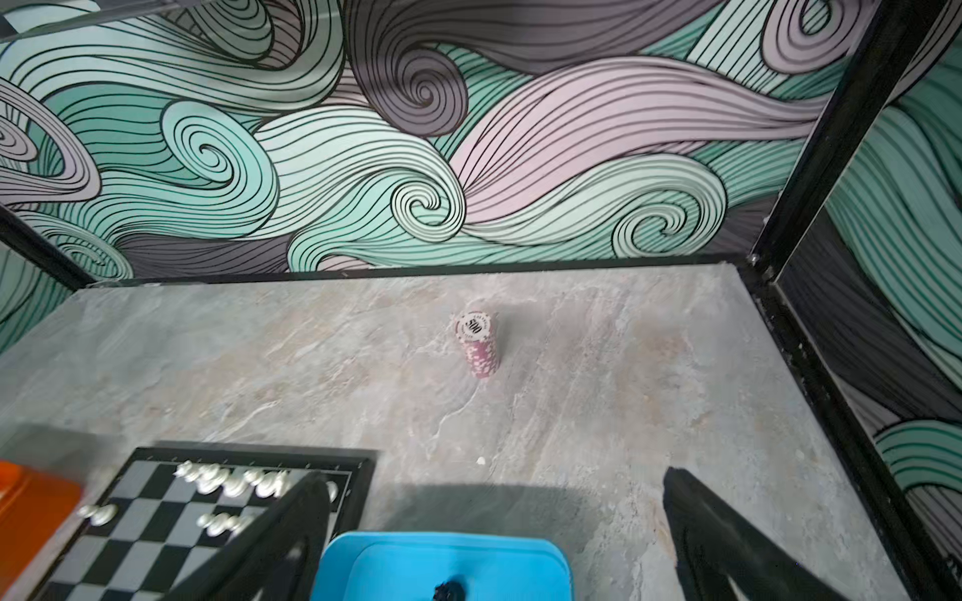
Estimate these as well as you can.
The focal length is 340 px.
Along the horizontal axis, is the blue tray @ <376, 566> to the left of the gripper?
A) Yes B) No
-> A
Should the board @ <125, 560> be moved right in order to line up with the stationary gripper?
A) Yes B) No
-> A
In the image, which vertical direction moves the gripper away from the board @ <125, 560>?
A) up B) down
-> A
